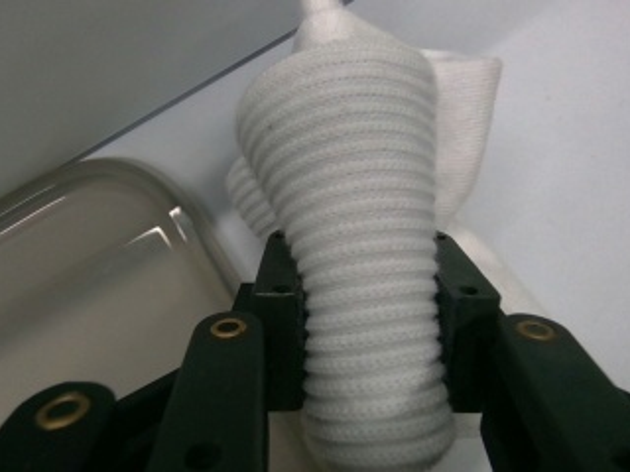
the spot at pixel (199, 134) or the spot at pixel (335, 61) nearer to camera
the spot at pixel (335, 61)
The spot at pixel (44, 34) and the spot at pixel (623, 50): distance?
around 17.5 cm
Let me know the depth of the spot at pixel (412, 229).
around 7.8 cm
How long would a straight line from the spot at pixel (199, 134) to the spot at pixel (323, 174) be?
around 8.3 cm
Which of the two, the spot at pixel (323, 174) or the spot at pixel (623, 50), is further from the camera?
the spot at pixel (623, 50)
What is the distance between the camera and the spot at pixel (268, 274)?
around 8.0 cm
